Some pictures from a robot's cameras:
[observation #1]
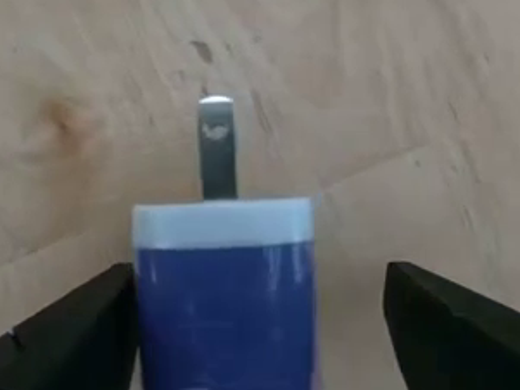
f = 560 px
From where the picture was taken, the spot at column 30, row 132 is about 10.4 cm away.
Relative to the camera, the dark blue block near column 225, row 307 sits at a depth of 8.5 cm.
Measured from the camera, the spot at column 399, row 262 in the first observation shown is 10.7 cm away.
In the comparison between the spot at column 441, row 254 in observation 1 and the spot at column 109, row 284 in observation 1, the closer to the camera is the spot at column 109, row 284 in observation 1.
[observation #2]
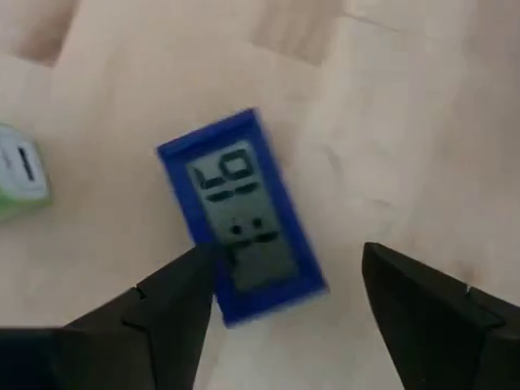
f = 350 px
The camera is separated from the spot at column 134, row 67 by 12.6 cm.
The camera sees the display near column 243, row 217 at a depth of 11.1 cm.
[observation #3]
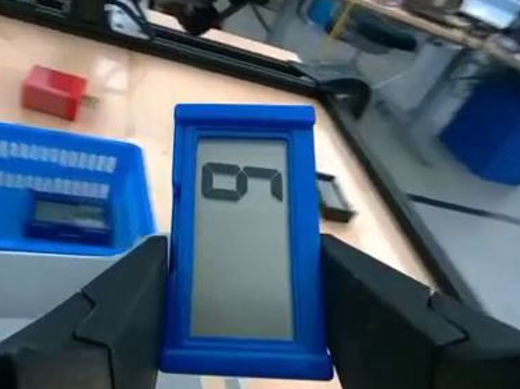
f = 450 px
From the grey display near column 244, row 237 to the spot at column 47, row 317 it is 4.5 cm.
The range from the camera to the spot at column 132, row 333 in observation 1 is 9.4 cm.
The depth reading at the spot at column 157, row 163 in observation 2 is 12.5 cm.
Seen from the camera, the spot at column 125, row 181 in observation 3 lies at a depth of 32.3 cm.
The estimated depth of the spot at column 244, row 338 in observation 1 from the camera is 8.6 cm.
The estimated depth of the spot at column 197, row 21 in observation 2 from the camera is 12.5 cm.
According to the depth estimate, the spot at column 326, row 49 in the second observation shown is 12.3 cm from the camera.
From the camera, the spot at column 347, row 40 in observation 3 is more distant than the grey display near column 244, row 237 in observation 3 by 296.9 cm.
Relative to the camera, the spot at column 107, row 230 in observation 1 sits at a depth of 10.7 cm.
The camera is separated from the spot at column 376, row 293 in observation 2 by 9.5 cm.
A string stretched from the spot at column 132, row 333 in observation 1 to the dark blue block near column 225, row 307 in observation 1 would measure 2.0 cm.
